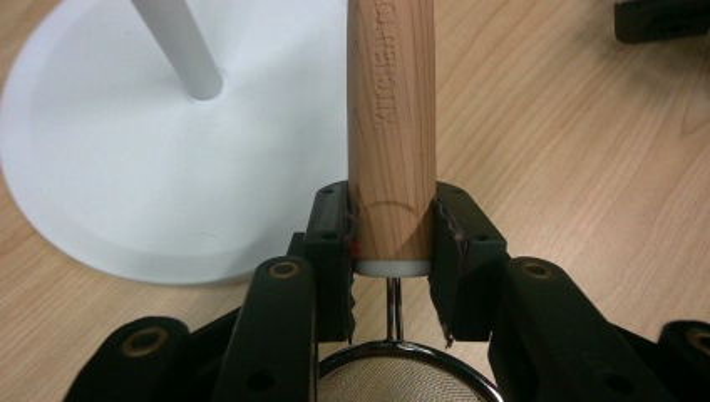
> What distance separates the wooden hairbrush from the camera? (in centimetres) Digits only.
wooden hairbrush not visible
> dist pixel (707, 176) to the handle seen at (391, 126)? (in centimetres) Digits only.
20.5
